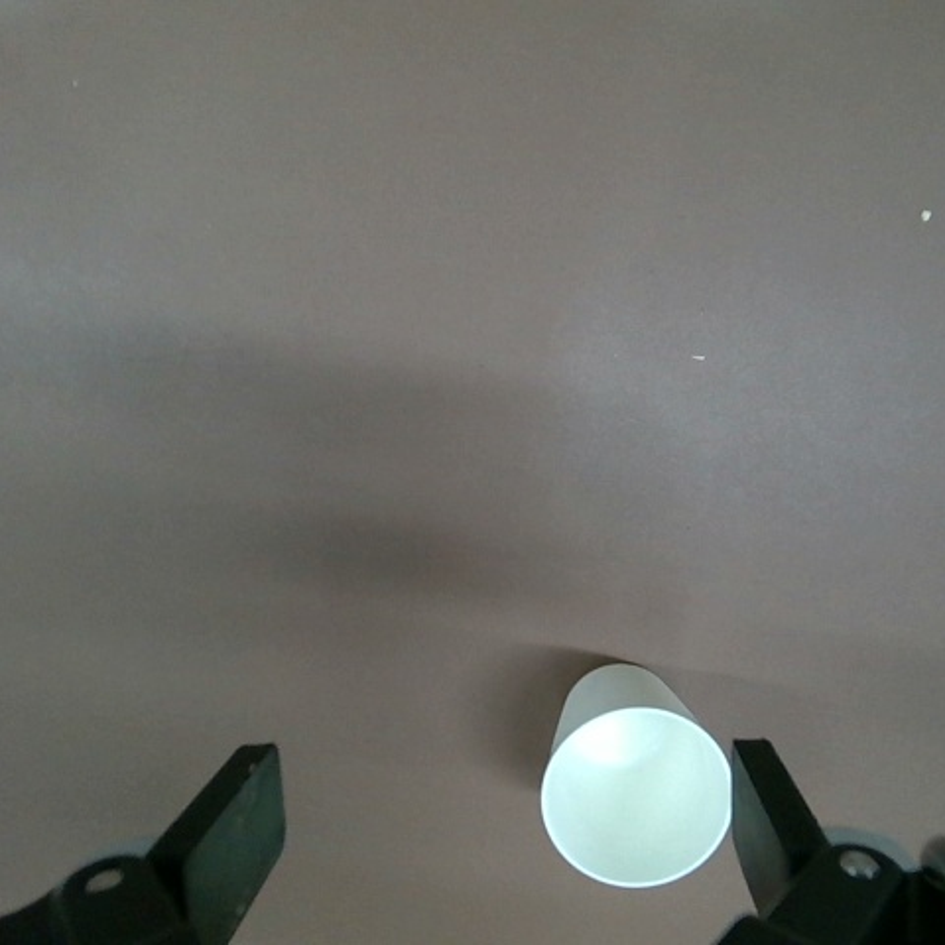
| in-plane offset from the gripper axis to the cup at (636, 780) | right 5.2 cm, down 11.0 cm |
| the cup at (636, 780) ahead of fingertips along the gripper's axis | 19.0 cm |
